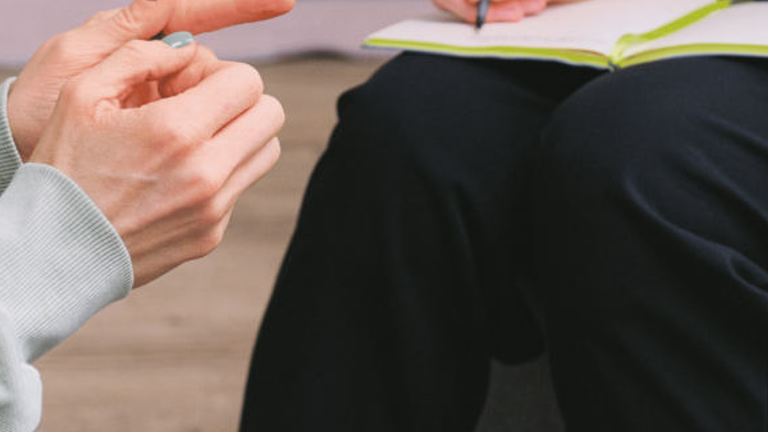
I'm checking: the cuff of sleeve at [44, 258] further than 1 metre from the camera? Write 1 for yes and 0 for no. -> 0
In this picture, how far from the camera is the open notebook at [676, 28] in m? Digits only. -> 1.139
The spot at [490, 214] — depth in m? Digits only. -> 1.072
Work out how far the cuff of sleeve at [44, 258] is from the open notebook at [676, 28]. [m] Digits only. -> 0.459
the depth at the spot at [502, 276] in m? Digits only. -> 1.087
